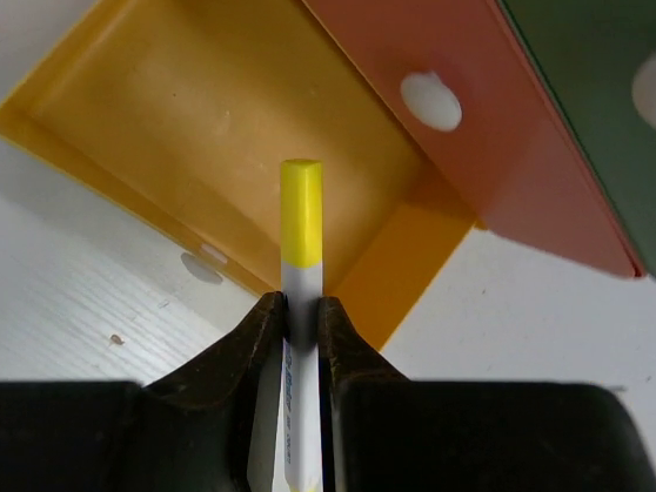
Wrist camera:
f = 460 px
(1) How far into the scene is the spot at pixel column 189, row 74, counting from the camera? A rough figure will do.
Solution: 21 centimetres
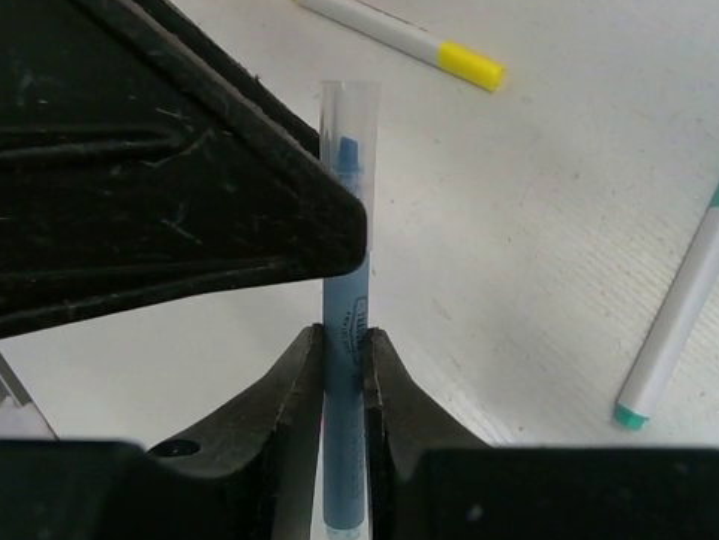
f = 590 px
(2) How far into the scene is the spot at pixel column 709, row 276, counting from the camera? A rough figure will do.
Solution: 22 centimetres
